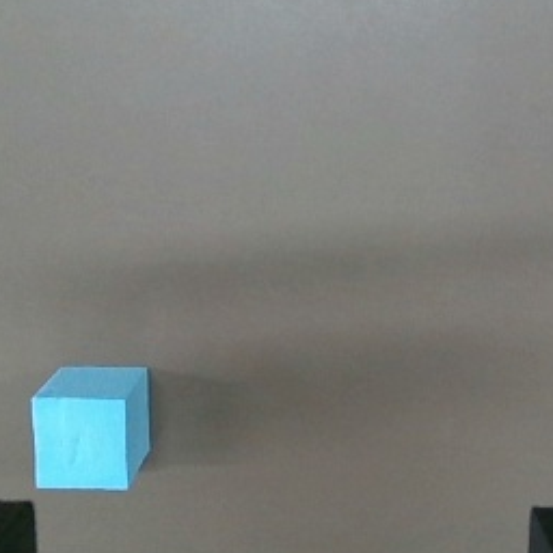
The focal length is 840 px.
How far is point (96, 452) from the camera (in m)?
0.523
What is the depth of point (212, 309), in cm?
57.4
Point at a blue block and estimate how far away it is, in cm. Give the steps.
Location: (89, 413)
Edge pixels: (90, 368), (90, 487)
Size in the image = 487 − 368 = 119 px
True size ≈ 7.7 cm
Distance from the camera = focal length × true size / size in the image = 840 × 7.7 / 119 = 54.4 cm
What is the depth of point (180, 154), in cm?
55.4
